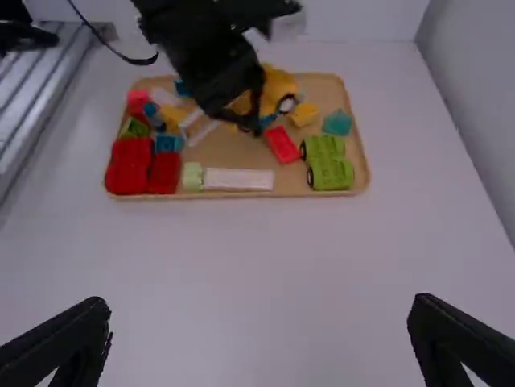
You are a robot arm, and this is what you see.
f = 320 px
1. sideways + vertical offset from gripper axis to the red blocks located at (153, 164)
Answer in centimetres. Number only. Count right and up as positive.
-15.0, -8.0
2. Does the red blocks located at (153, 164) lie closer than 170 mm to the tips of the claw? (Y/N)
N
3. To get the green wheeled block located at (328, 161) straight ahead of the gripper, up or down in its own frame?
down
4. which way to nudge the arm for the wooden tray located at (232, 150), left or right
left
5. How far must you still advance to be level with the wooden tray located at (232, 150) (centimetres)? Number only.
39.7
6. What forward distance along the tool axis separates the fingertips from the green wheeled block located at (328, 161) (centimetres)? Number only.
35.2
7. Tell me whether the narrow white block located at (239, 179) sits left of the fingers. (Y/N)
Y
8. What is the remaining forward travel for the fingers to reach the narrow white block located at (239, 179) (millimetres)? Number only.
335
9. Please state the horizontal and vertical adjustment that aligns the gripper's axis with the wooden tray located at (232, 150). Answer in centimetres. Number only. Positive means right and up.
-4.2, -7.4
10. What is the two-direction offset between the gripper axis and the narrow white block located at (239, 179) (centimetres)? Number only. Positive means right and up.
-2.9, -9.7
